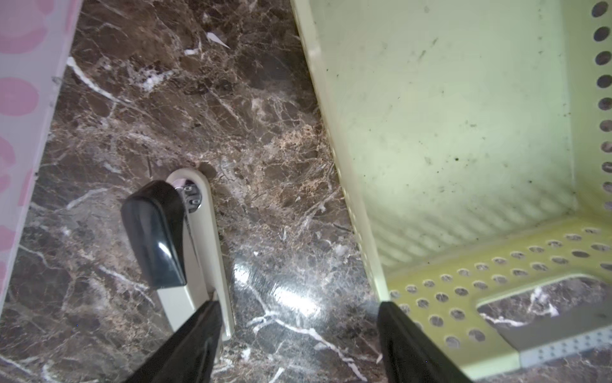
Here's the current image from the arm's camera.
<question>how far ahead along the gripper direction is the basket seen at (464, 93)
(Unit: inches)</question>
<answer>4.9 in</answer>
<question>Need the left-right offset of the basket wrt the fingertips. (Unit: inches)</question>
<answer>right 5.3 in</answer>
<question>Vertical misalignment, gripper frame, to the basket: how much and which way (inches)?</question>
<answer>up 3.0 in</answer>
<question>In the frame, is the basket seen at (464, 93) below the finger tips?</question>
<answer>no</answer>
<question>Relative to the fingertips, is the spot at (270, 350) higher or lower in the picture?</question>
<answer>lower</answer>
